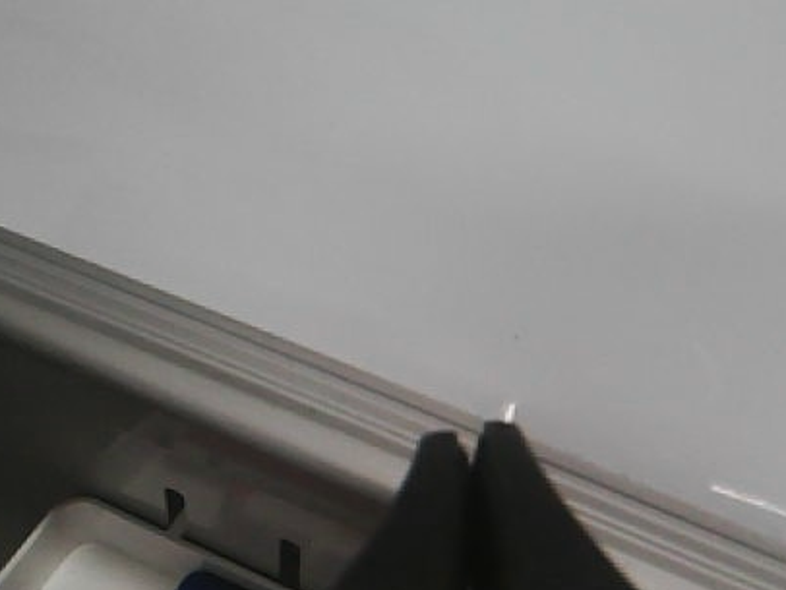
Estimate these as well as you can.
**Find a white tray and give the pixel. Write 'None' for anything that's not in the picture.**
(33, 558)

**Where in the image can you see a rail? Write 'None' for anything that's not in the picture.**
(142, 322)

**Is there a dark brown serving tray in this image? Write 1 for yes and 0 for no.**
0

